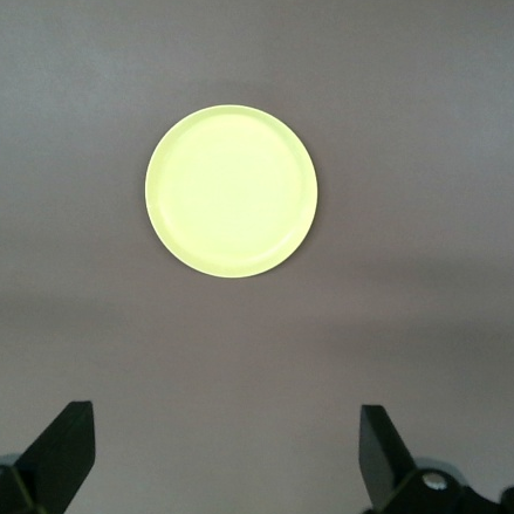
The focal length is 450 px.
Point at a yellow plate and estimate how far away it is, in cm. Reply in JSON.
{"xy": [231, 191], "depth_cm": 50.2}
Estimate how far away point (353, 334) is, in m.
0.53
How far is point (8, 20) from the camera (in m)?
0.48
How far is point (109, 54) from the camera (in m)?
0.48
